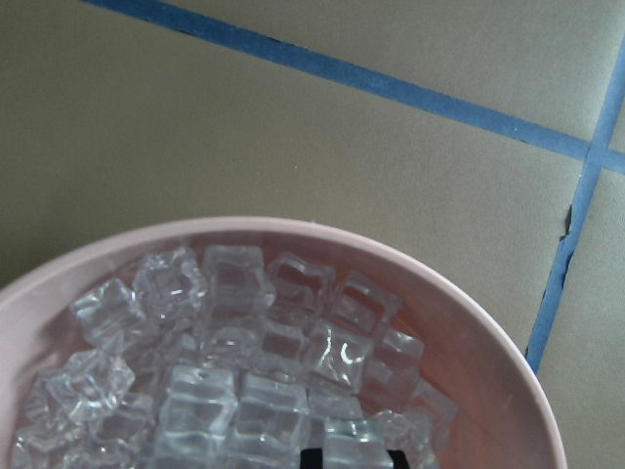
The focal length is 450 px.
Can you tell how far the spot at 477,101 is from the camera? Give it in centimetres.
21.8cm
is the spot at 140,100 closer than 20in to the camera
yep
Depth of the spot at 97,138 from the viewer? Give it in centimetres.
19.6cm
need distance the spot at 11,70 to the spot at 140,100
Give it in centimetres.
5.3cm
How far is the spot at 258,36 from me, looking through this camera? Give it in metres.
0.200m
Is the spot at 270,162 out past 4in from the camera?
yep
